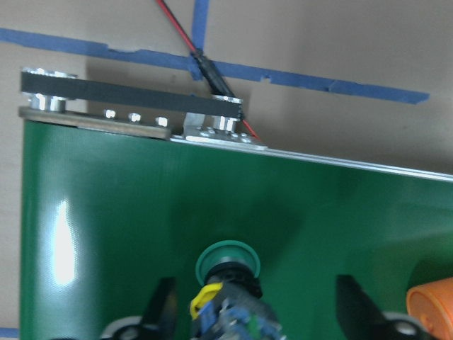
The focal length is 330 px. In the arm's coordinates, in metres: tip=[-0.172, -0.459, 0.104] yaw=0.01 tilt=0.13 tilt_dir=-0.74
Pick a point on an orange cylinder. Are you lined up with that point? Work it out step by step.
Orange cylinder: pixel (429, 300)
Spot straight below the gripper: (244, 259)
Error right in the image ≈ 0.111 m
Error up in the image ≈ -0.029 m
Image right, in the arm's axes = (cos(yaw), sin(yaw)) = (cos(0.01), sin(0.01)) = (1.000, 0.010)
Image up, in the arm's axes = (-sin(yaw), cos(yaw)) = (-0.010, 1.000)
Move = error right × image right + error up × image up = 0.111 × (1.000, 0.010) + (-0.029) × (-0.010, 1.000) = (0.111, -0.028) m
Goal = tip + move = (-0.172, -0.459) + (0.111, -0.028) = (-0.061, -0.487) m
Distance to move = √(0.111² + (-0.028)²) = 0.114 m
Lined up (within 0.02 m)? 0.114 ≥ 0.02, so no
